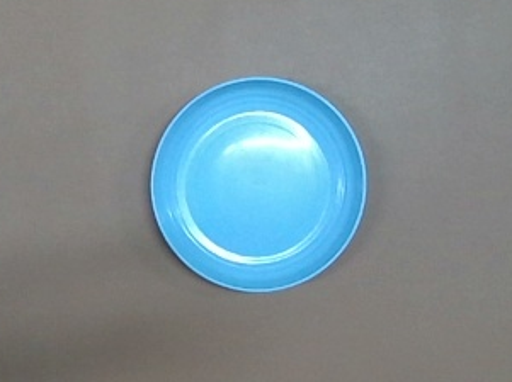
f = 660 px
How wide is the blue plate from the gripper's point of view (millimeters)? 195 mm
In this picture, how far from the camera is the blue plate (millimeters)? 620 mm
